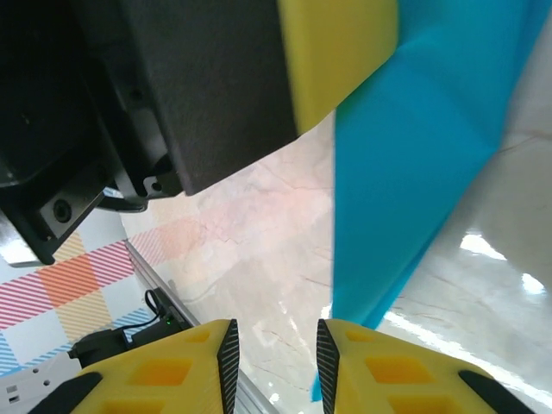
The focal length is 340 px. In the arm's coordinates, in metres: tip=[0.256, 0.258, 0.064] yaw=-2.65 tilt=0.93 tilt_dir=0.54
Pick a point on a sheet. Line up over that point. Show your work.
Sheet: pixel (414, 172)
Going straight down, the gripper lands at: (384, 269)
Error right in the image: about 0.002 m
Error up in the image: about 0.035 m
Image right, in the arm's axes = (cos(yaw), sin(yaw)) = (cos(-2.65), sin(-2.65)) = (-0.882, -0.472)
Image up, in the arm's axes = (-sin(yaw), cos(yaw)) = (0.472, -0.882)
Move = error right * image right + error up * image up = 0.002 * (-0.882, -0.472) + 0.035 * (0.472, -0.882) = (0.015, -0.032) m
Target = tip + move = (0.256, 0.258) + (0.015, -0.032) = (0.271, 0.226) m
Distance to move = sqrt(0.015^2 + (-0.032)^2) = 0.035 m
Already lined up (within 0.02 m)? 0.035 >= 0.02, so no
